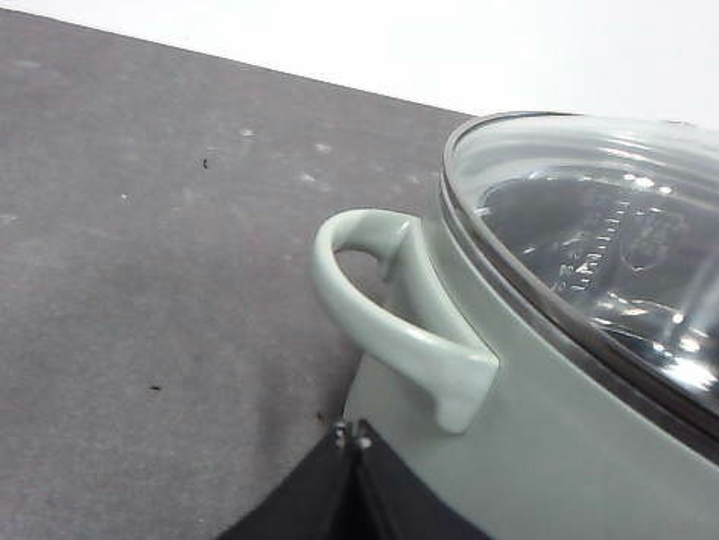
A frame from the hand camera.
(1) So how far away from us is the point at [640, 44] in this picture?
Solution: 796 mm
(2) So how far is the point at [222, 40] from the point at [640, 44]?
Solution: 462 mm
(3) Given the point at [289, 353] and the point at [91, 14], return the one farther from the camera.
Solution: the point at [91, 14]
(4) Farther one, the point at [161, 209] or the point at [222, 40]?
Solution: the point at [222, 40]
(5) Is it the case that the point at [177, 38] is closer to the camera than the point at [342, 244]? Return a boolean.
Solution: false
